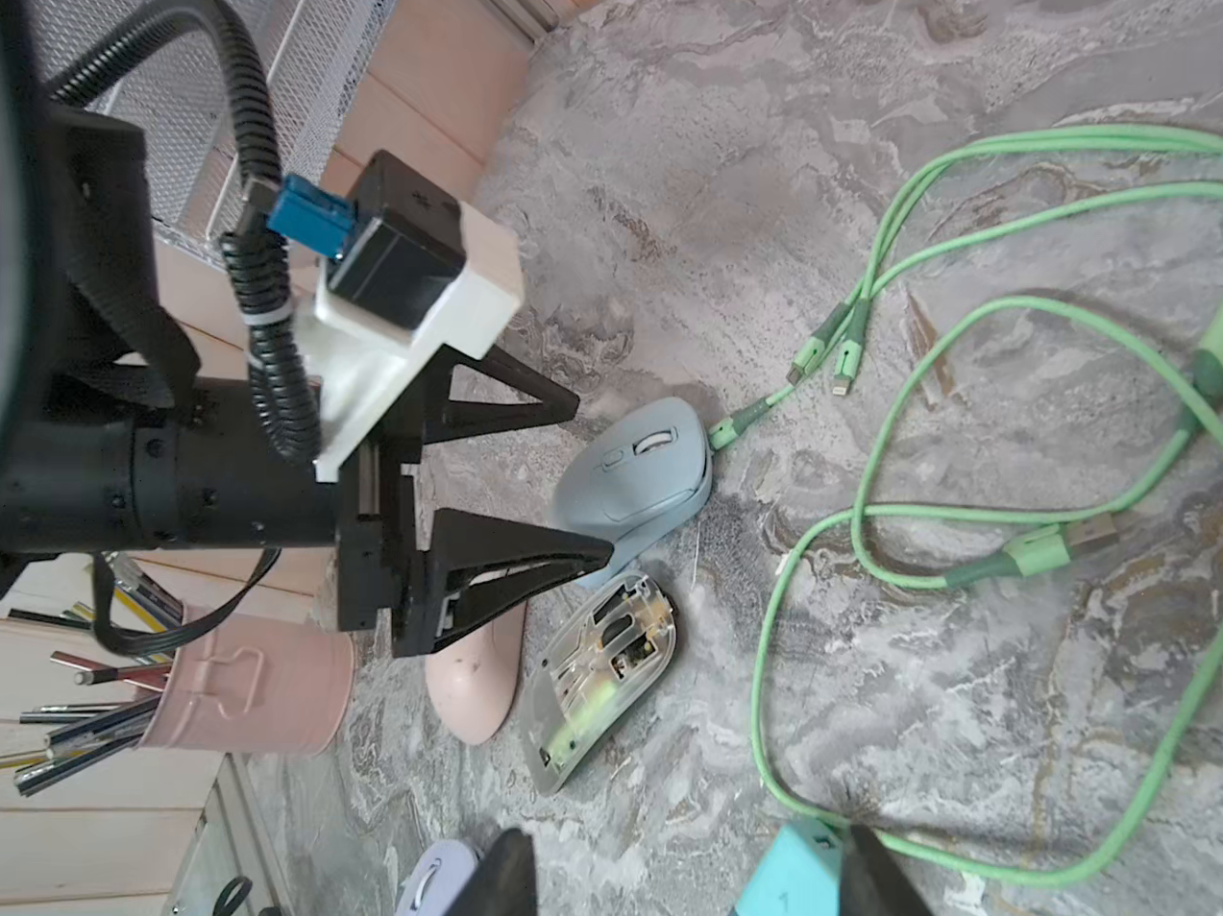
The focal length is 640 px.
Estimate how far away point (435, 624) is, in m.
0.230
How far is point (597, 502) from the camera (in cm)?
31.3
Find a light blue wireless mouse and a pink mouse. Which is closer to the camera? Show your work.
Light blue wireless mouse: at (634, 487), depth ≈ 30.5 cm
Pink mouse: at (474, 670), depth ≈ 34.2 cm
Compare the depths: 30.5 < 34.2
Answer: light blue wireless mouse
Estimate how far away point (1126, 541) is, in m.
0.190
